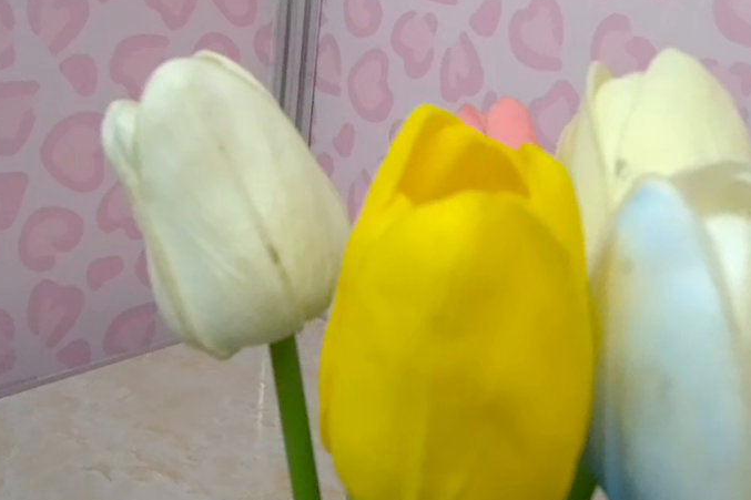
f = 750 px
In a horizontally flipped copy of this image, which side of the cream tulip located at <241, 215> would the cream-headed tulip located at <655, 123> be on, left or right?
left
Nudge the cream-headed tulip located at <655, 123> a little leftward in the picture: are the cream tulip located at <241, 215> and the cream-headed tulip located at <655, 123> then further apart or closer together?
closer together
